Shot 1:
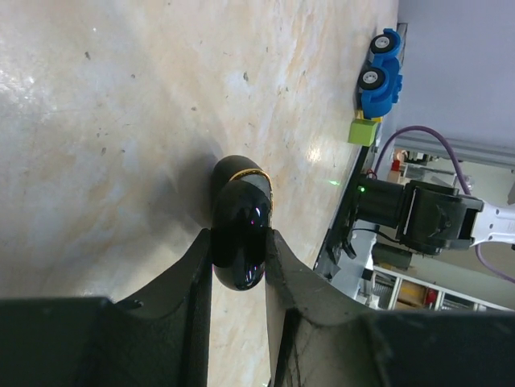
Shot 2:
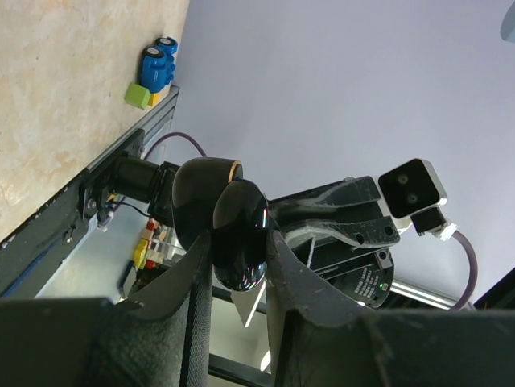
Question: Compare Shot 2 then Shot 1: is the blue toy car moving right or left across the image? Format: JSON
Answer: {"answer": "right"}

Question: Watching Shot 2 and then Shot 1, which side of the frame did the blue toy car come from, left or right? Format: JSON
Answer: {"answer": "left"}

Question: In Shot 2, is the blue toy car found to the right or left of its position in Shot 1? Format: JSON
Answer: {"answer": "left"}

